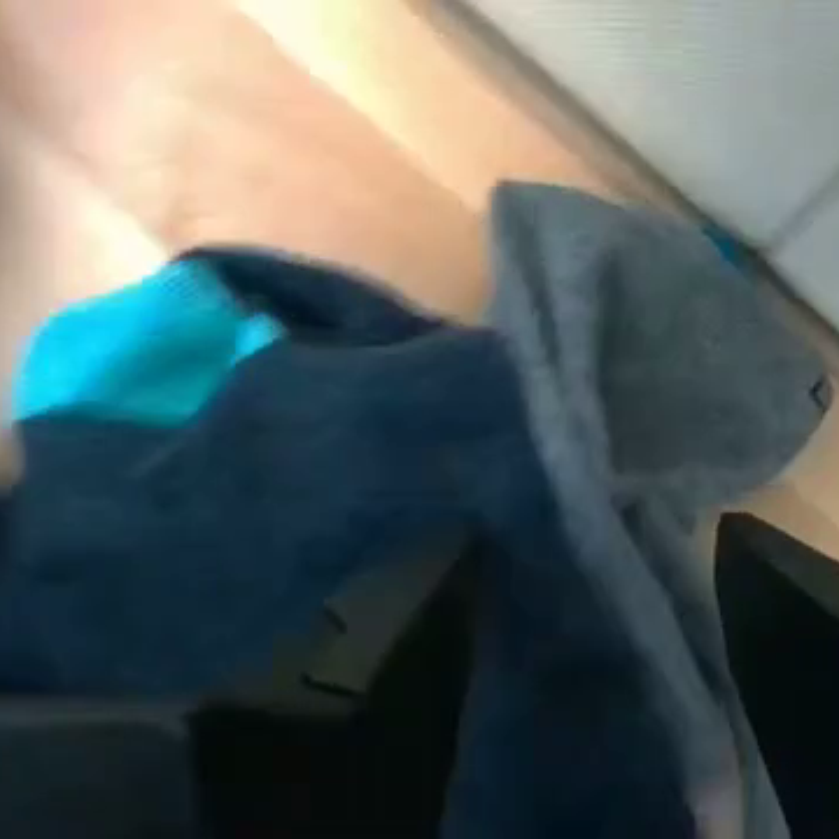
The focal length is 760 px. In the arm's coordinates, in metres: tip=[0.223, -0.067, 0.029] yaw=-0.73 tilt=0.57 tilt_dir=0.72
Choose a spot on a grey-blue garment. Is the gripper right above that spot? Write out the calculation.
Grey-blue garment: pixel (581, 467)
Going straight down, the gripper lands at: (595, 549)
Gap right in the picture ≈ -0.002 m
Gap up in the picture ≈ 0.013 m
Picture right, in the arm's axes = (cos(yaw), sin(yaw)) = (cos(-0.73), sin(-0.73)) = (0.745, -0.667)
Picture up, in the arm's axes = (-sin(yaw), cos(yaw)) = (0.667, 0.745)
Move = gap right * picture right + gap up * picture up = -0.002 * (0.745, -0.667) + 0.013 * (0.667, 0.745) = (0.007, 0.011) m
Target = tip + move = (0.223, -0.067) + (0.007, 0.011) = (0.230, -0.056) m
Length of the move = sqrt(0.007^2 + 0.011^2) = 0.013 m
Lined up (within 0.02 m)? 0.013 < 0.02, so yes
